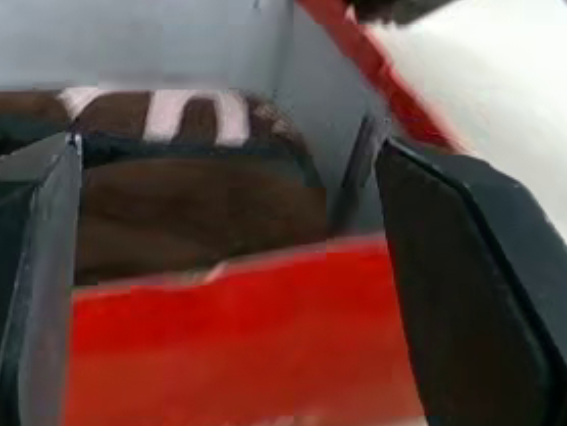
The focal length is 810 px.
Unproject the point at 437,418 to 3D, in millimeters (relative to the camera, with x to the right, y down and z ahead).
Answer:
(15, 21, 87)

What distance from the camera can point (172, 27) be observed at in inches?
10.97

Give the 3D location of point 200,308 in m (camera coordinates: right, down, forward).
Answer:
(-0.017, 0.019, 0.165)

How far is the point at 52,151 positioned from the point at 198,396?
0.113 meters

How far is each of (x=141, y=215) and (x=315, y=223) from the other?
46mm

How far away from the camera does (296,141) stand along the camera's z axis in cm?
23.8

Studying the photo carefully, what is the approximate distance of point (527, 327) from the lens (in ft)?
0.230

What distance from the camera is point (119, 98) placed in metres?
0.237

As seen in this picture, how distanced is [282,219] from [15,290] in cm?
15.0

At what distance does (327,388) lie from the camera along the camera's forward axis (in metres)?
0.211

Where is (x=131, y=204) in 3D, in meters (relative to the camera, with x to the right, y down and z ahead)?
(-0.040, -0.002, 0.207)

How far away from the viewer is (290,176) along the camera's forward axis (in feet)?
0.728

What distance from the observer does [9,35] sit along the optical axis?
0.258m

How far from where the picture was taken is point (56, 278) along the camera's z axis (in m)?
0.080

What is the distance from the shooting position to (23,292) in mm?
66

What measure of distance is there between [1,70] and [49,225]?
20.4 cm
